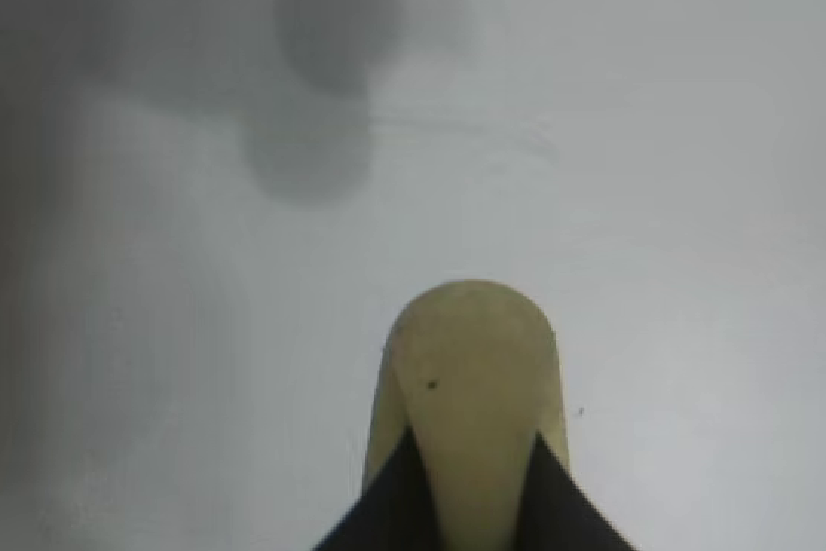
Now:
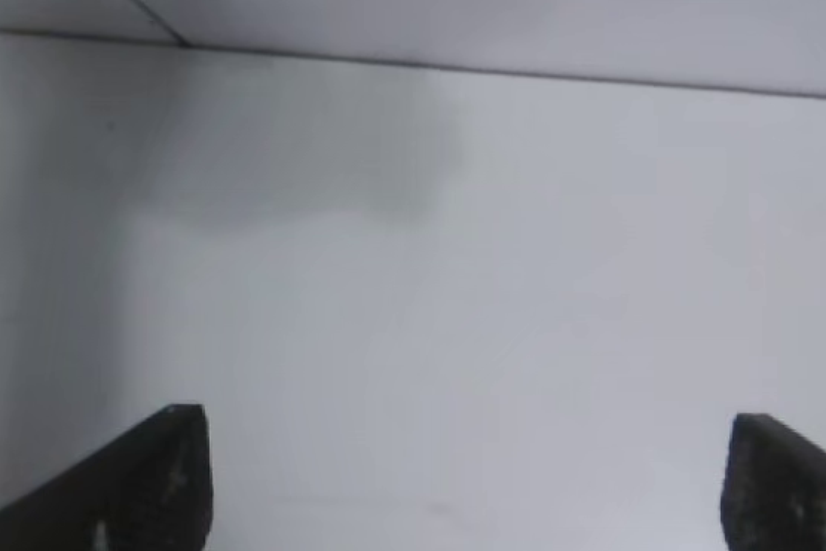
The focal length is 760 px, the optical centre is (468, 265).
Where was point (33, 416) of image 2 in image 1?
[133, 5]
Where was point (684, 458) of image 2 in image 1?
[780, 112]
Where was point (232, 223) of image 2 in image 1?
out of view
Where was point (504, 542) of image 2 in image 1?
[593, 179]
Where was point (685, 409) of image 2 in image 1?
[790, 63]
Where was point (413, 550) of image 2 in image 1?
[505, 178]
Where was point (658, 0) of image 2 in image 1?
out of view
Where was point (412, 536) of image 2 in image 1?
[505, 165]
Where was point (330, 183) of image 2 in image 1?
out of view
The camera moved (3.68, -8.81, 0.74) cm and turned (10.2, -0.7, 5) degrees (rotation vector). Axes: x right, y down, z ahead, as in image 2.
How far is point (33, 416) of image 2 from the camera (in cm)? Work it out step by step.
Match in image 1: (133, 5)
Lens distortion: small
Without the rotation = (133, 5) rotated by (-10.2, 0.7, -5) degrees = (142, 178)
Parallax in y = 178 − 416 = -238 px
Pixels from centre = 178 − 265 = -87 px
Depth = (focal length × move down − pixels from centre × move ahead) / parallax = (760 × (-8.81) − (-87) × 0.74) / (-238) = (-6695.6 − (-64.38)) / (-238) = -6631.22 / (-238) = 27.9 cm
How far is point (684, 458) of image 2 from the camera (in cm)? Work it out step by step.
Match in image 1: (780, 112)
Lens distortion: small
Without the rotation = (780, 112) rotated by (-10.2, 0.7, -5) degrees = (775, 222)
Parallax in y = 222 − 458 = -236 px
Pixels from centre = 222 − 265 = -43 px
Depth = (focal length × move down − pixels from centre × move ahead) / parallax = (760 × (-8.81) − (-43) × 0.74) / (-236) = (-6695.6 − (-31.82)) / (-236) = -6663.78 / (-236) = 28.2 cm
